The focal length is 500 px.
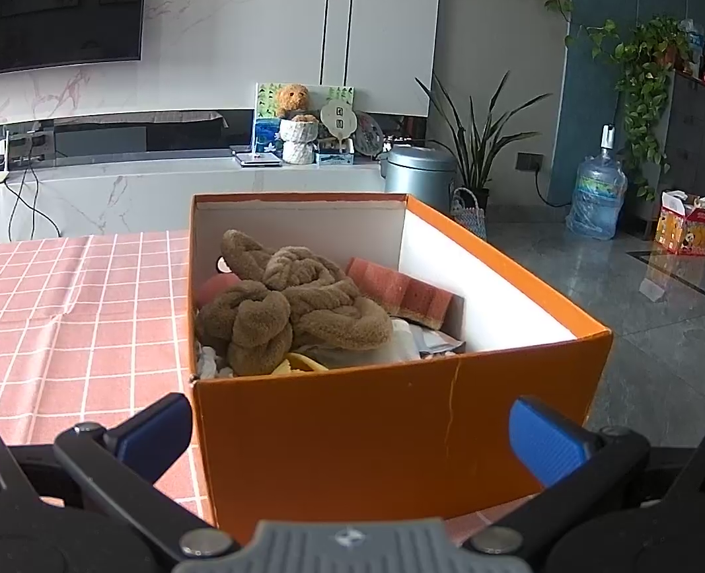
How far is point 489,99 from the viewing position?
2.07 m

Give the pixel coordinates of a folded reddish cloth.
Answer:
(404, 293)

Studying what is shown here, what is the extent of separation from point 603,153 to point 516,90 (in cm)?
56.8

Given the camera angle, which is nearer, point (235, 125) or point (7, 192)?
point (7, 192)

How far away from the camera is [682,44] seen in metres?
2.00

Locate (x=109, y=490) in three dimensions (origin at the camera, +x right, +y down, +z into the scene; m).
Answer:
(-0.041, 0.034, 0.071)

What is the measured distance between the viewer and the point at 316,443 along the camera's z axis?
0.20 m

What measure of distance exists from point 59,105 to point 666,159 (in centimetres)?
281.9

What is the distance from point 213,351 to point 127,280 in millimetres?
266

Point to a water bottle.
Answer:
(599,197)

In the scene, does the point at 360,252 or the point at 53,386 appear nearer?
the point at 53,386

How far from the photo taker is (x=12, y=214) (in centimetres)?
136.8

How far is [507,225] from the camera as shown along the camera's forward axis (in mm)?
2266

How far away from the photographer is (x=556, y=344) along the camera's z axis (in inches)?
8.78

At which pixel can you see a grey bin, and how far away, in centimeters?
[417,170], 159.9 centimeters

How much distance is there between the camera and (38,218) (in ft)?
4.63

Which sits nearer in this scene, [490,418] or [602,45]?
[490,418]

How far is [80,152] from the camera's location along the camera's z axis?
1.61 metres

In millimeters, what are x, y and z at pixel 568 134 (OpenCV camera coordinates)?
(1097, -770, 2266)

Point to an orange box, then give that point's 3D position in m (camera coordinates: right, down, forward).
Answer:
(401, 431), at (0.022, 0.065, 0.214)

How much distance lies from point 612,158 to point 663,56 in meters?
0.66
